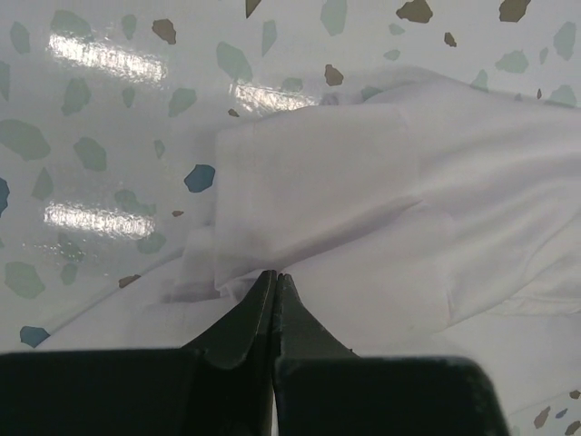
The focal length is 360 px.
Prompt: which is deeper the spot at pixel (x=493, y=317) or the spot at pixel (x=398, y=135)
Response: the spot at pixel (x=493, y=317)

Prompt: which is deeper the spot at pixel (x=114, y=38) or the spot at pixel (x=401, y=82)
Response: the spot at pixel (x=401, y=82)

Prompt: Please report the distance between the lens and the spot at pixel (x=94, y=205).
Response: 6.5 inches

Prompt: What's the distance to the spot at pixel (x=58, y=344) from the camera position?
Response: 6.9 inches

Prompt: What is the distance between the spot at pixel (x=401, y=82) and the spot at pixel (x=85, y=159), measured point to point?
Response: 6.2 inches

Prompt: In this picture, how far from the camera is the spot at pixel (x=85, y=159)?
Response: 6.2 inches

